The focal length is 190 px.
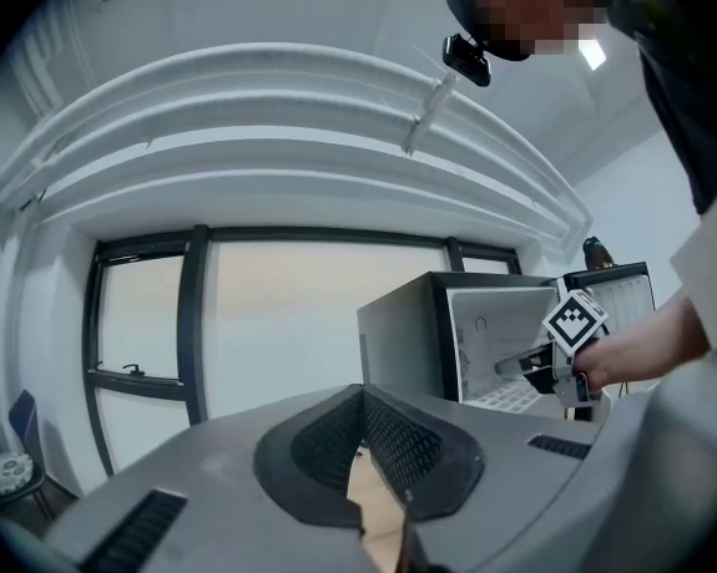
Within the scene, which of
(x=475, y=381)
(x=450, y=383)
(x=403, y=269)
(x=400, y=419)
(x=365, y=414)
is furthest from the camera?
(x=403, y=269)

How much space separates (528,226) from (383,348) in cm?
197.7

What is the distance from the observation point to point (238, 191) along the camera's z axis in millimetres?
738

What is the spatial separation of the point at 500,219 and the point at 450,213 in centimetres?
57.5

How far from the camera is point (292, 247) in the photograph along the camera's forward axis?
105.5 centimetres

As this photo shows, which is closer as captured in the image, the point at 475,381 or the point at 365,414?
the point at 365,414

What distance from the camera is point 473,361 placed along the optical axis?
1.468 ft

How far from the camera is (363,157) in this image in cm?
87.5

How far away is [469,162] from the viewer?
0.870 meters

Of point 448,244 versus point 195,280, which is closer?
point 195,280

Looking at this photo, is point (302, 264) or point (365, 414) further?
point (302, 264)

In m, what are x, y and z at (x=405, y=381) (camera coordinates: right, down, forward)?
(0.074, 0.148, 0.269)

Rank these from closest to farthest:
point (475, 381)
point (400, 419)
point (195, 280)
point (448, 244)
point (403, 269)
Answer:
point (400, 419) → point (475, 381) → point (195, 280) → point (403, 269) → point (448, 244)

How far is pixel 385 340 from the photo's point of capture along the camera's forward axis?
1.126 feet

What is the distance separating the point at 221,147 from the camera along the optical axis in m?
0.654

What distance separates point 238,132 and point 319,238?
692 mm

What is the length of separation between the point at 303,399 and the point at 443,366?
0.169 m

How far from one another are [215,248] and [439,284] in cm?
119.7

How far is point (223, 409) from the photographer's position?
72.8 centimetres

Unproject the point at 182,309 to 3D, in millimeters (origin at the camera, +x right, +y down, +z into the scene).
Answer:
(-885, 110, 741)

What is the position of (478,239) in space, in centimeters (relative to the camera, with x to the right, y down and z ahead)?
(98.5, -39.1, 138.7)

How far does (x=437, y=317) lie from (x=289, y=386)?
2.972 feet

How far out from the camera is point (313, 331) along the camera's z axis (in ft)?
3.136
